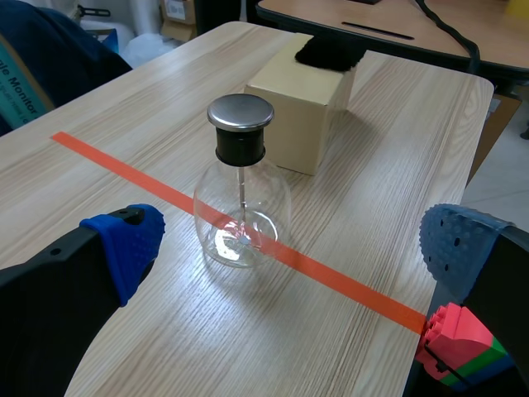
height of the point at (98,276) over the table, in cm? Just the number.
21.0
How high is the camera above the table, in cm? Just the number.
28.5
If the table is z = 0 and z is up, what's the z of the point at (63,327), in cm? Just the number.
21.2
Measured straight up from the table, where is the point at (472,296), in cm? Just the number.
20.2
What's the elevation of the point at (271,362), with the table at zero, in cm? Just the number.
0.0
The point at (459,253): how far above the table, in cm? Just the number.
20.8
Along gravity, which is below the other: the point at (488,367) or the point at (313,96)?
point at (488,367)
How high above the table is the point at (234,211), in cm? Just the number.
7.3
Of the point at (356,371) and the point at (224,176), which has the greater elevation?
point at (224,176)
